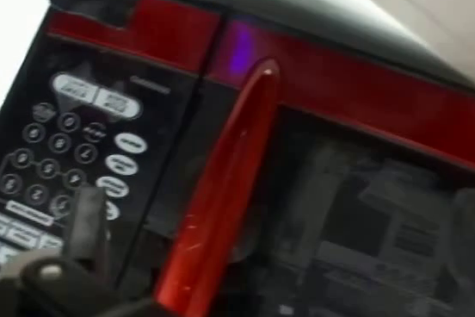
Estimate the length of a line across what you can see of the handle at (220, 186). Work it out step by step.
Physical size: about 2.7 cm
Edges: (198, 178), (250, 198)
Apparent size = sqrt((250 - 198)^2 + (198 - 178)^2) = 56 px
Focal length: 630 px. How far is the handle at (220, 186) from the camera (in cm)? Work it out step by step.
Distance = focal length * physical size / apparent size = 630 * 2.7 / 56 = 30.4 cm
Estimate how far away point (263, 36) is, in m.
0.355
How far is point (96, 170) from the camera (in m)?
0.342
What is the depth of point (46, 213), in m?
0.338
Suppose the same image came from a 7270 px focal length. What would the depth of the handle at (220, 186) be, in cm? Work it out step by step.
Distance = focal length * physical size / apparent size = 7270 * 2.7 / 56 = 350.5 cm
